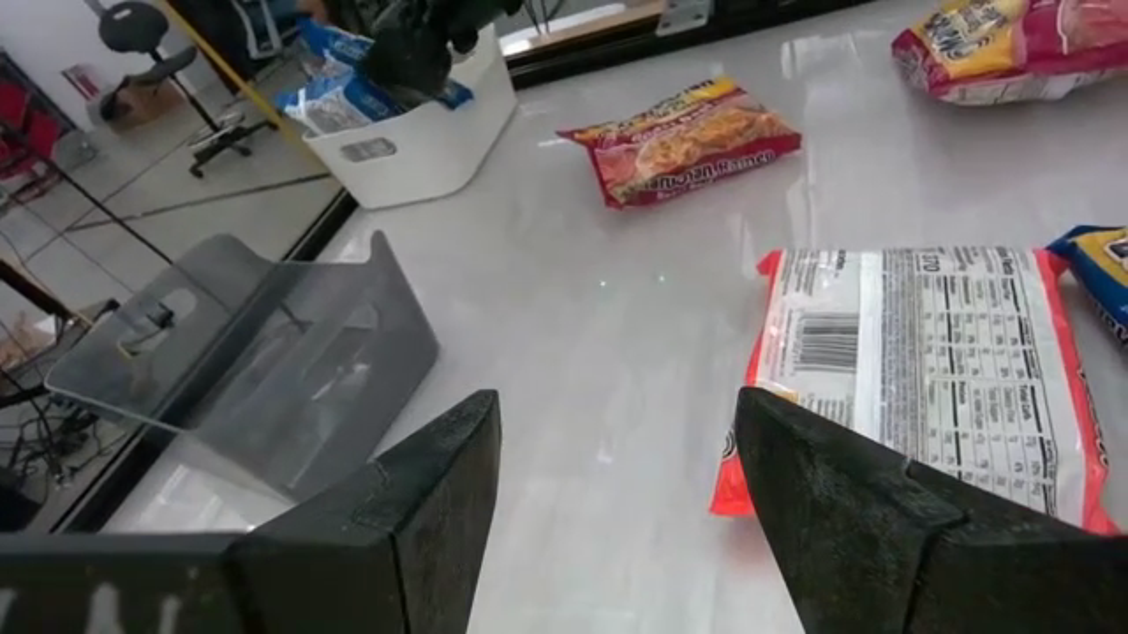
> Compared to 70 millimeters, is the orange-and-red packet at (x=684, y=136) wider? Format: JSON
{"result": true}
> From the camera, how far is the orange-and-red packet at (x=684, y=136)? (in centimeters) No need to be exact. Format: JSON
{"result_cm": 37}
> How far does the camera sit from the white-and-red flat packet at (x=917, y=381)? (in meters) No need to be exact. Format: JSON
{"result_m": 0.20}
